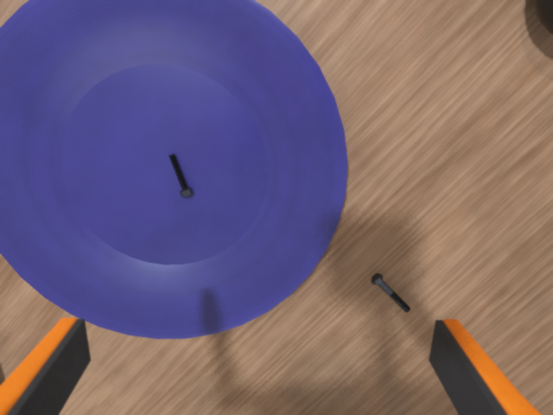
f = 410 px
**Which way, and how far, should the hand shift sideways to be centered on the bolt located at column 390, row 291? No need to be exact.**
right by 88 millimetres

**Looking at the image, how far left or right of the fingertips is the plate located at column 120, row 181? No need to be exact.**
left by 90 millimetres

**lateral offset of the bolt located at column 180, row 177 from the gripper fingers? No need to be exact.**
left by 52 millimetres

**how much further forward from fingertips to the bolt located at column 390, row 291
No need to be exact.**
145 millimetres

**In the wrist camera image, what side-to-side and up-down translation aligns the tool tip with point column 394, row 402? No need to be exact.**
right by 102 millimetres, down by 174 millimetres

